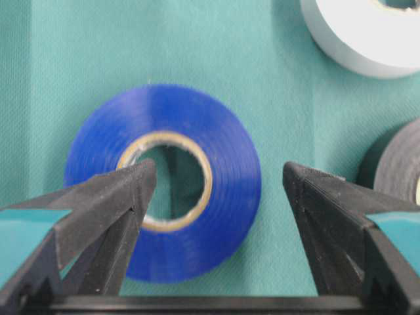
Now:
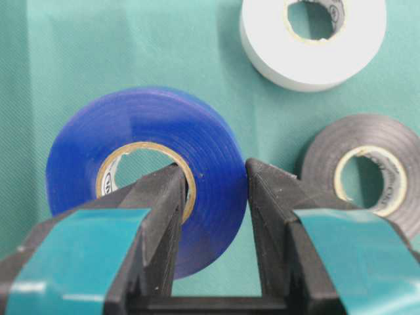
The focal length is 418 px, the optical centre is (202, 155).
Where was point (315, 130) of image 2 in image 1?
[387, 127]
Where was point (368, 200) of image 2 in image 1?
out of view
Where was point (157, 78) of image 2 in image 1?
[192, 46]
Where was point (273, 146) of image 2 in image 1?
[333, 143]
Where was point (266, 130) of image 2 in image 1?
[325, 122]
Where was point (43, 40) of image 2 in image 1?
out of view
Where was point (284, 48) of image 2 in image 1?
[361, 17]
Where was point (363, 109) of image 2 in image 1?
out of view
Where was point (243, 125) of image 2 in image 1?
[296, 114]
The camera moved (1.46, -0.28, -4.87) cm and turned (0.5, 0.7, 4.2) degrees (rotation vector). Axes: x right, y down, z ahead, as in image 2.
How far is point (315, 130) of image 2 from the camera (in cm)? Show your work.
In image 1: (387, 127)
Lens distortion: small
Corrected for the turn = (387, 127) rotated by (-0.5, -0.7, -4.2) degrees = (378, 118)
Parallax in x = 378 − 315 = 63 px
Pixels from centre = 378 − 202 = 176 px
Depth = (focal length × move right − pixels from centre × move ahead) ÷ parallax = (418 × 1.46 − 176 × (-4.87)) ÷ 63 = (610.28 − (-857.12)) ÷ 63 = 1467.4 ÷ 63 = 23.3 cm
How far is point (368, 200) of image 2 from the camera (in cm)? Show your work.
In image 1: out of view, so can't triangulate
Depth ≈ 22.6 cm
